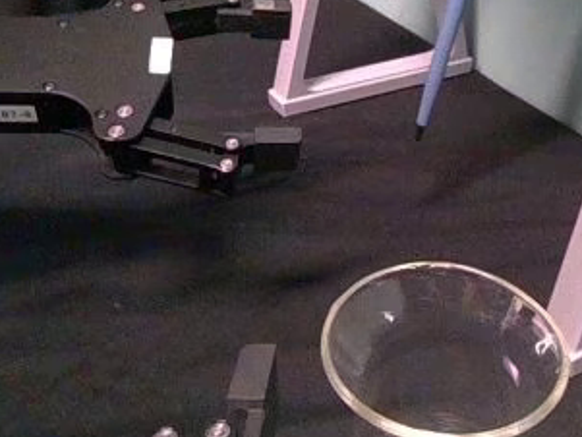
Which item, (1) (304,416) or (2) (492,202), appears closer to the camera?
(1) (304,416)

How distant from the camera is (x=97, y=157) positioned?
49.6 centimetres

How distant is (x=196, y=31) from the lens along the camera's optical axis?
346 millimetres

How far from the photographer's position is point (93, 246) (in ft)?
1.386

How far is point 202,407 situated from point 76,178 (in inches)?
7.97

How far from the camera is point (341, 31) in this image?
666 mm

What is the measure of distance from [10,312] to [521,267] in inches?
9.78

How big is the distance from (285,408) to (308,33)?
0.275m

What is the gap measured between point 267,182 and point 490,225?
135 mm

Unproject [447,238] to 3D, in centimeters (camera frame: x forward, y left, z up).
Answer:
(41.0, -8.5, -1.1)

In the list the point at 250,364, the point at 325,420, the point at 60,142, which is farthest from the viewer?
the point at 60,142

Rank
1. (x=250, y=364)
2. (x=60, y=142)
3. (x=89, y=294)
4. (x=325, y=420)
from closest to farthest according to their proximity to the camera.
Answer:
1. (x=250, y=364)
2. (x=325, y=420)
3. (x=89, y=294)
4. (x=60, y=142)

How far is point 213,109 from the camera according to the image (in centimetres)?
54.5

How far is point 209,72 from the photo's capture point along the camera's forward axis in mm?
594

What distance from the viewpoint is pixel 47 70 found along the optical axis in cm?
30.3

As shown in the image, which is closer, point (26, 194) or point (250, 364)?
point (250, 364)

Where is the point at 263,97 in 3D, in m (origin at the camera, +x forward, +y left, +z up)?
(0.556, 0.019, 0.088)

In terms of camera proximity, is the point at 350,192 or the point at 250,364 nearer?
the point at 250,364

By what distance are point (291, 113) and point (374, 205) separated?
12.4 centimetres

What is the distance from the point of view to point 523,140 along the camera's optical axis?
0.495 metres

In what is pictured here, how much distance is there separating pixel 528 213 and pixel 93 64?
250 mm

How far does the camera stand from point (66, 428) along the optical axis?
12.78 inches

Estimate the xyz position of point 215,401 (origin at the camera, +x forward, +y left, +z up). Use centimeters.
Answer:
(33.0, 3.0, -7.4)
